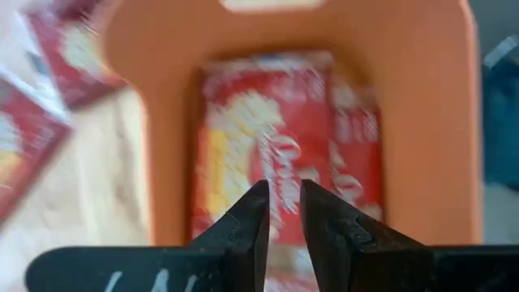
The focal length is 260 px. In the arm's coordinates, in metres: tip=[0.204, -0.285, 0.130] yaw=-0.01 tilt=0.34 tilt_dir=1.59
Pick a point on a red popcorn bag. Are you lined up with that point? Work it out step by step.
Red popcorn bag: pixel (33, 128)
Where the gripper would land: (277, 174)
Error right in the picture ≈ -0.228 m
Error up in the picture ≈ 0.038 m
Picture right, in the arm's axes = (cos(yaw), sin(yaw)) = (cos(-0.01), sin(-0.01)) = (1.000, -0.010)
Picture up, in the arm's axes = (-sin(yaw), cos(yaw)) = (0.010, 1.000)
Move = error right · picture right + error up · picture up = -0.228 · (1.000, -0.010) + 0.038 · (0.010, 1.000) = (-0.228, 0.040) m
New position = tip + move = (0.204, -0.285) + (-0.228, 0.040) = (-0.024, -0.245) m
Length of the move = √((-0.228)² + 0.040²) = 0.231 m
Lined up (within 0.02 m)? 0.231 ≥ 0.02, so no
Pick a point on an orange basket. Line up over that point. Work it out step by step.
Orange basket: pixel (406, 40)
Where the gripper would land: (277, 174)
Error right in the picture ≈ 0.067 m
Error up in the picture ≈ 0.077 m
Picture right, in the arm's axes = (cos(yaw), sin(yaw)) = (cos(-0.01), sin(-0.01)) = (1.000, -0.010)
Picture up, in the arm's axes = (-sin(yaw), cos(yaw)) = (0.010, 1.000)
Move = error right · picture right + error up · picture up = 0.067 · (1.000, -0.010) + 0.077 · (0.010, 1.000) = (0.068, 0.076) m
New position = tip + move = (0.204, -0.285) + (0.068, 0.076) = (0.272, -0.209) m
Length of the move = √(0.068² + 0.076²) = 0.102 m
Lined up before the move (within 0.02 m)? 0.102 ≥ 0.02, so no
